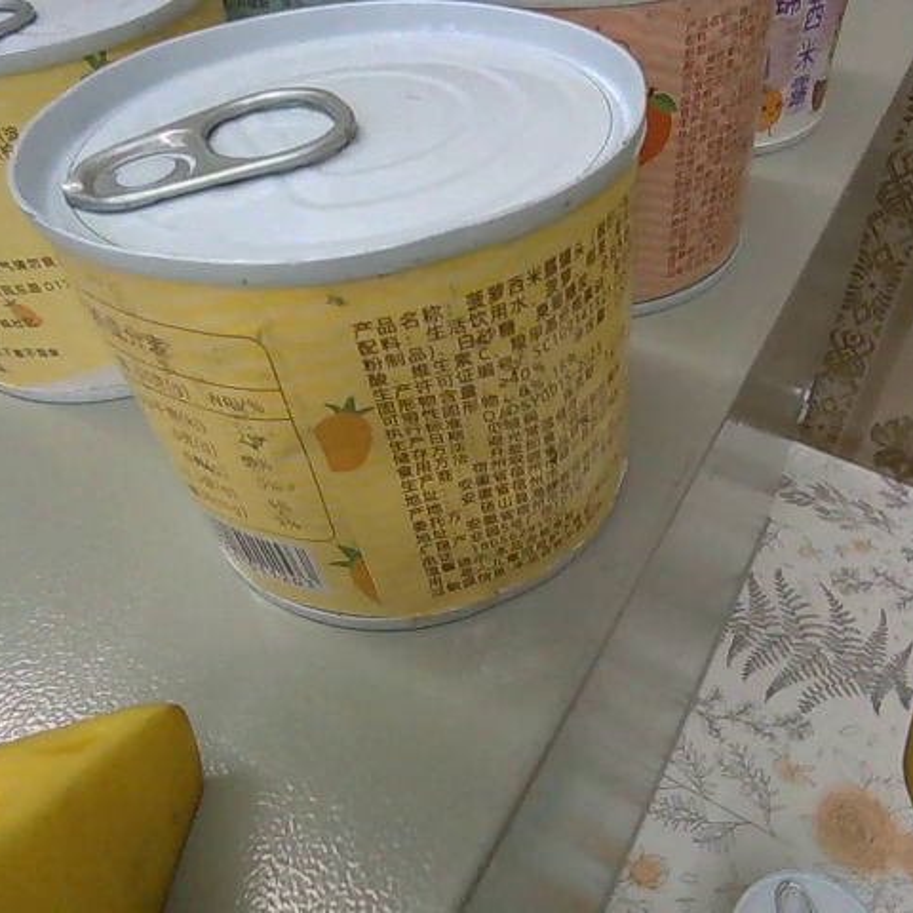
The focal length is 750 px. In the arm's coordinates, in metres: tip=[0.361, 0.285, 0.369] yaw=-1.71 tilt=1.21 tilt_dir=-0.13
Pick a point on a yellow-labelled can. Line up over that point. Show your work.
Yellow-labelled can: pixel (339, 305)
Going straight down, the gripper lands at: (554, 755)
Offset right in the picture ≈ -0.019 m
Offset up in the picture ≈ 0.020 m
Picture right, in the arm's axes = (cos(yaw), sin(yaw)) = (cos(-1.71), sin(-1.71)) = (-0.139, -0.990)
Picture up, in the arm's axes = (-sin(yaw), cos(yaw)) = (0.990, -0.139)
Move = offset right × picture right + offset up × picture up = -0.019 × (-0.139, -0.990) + 0.020 × (0.990, -0.139) = (0.022, 0.016) m
Target = tip + move = (0.361, 0.285) + (0.022, 0.016) = (0.383, 0.301) m
Length of the move = √(0.022² + 0.016²) = 0.027 m
Lined up to begin with (within 0.02 m)? 0.027 ≥ 0.02, so no
